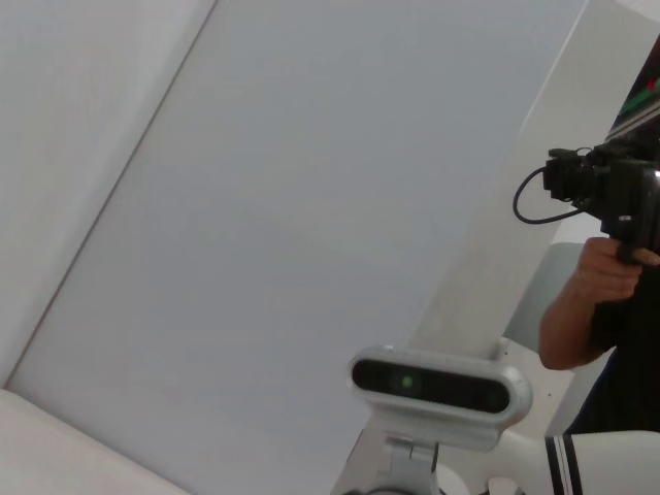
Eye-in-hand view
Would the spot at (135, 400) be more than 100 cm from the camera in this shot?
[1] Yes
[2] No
2
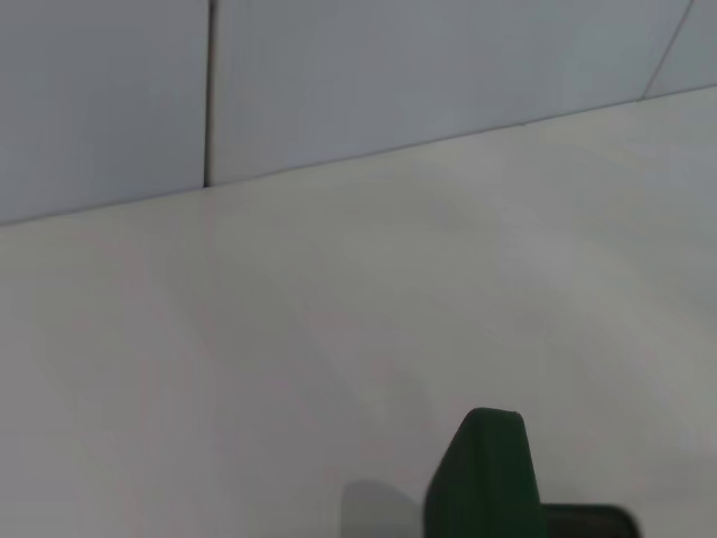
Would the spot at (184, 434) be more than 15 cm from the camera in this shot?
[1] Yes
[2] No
1
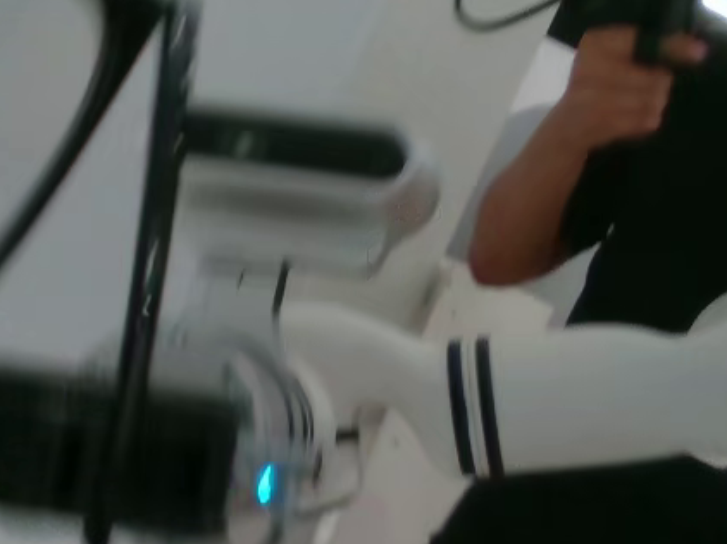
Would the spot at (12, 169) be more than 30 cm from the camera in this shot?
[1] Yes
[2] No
1
